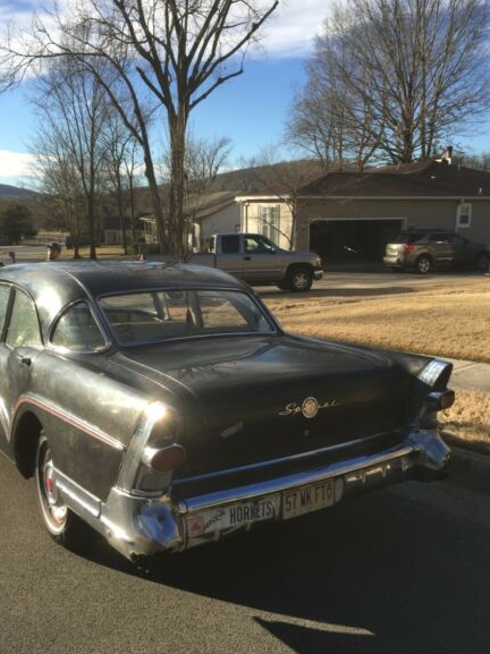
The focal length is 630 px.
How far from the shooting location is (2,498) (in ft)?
14.3

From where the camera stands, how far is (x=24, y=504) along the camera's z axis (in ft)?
13.9

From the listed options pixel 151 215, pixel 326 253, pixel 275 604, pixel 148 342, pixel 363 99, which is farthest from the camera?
pixel 151 215

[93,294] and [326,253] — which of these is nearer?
[93,294]

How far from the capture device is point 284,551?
12.0 feet

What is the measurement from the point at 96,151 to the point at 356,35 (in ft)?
67.7

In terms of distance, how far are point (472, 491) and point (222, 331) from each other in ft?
6.87

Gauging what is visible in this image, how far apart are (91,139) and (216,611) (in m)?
48.2

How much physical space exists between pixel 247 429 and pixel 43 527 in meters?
1.70

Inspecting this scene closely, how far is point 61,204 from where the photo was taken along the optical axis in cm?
5681

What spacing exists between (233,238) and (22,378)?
50.6 ft

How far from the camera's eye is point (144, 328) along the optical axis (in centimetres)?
408

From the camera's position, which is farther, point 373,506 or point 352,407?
point 373,506

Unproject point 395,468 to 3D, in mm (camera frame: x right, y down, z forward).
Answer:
(829, 782, 3468)

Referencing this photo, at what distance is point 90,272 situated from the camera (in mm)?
4213

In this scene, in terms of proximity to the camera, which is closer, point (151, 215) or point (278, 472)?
point (278, 472)

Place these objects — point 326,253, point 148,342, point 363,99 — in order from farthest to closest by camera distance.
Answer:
point 363,99, point 326,253, point 148,342

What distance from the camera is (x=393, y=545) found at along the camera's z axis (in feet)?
12.0

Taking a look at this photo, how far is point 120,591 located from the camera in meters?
3.20

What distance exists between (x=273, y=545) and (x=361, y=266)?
26.7 m

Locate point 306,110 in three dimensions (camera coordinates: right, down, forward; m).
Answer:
(4.35, -15.24, 44.65)

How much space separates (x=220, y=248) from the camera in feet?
62.4

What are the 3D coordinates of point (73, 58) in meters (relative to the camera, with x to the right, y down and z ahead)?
(-6.14, -9.61, 22.84)
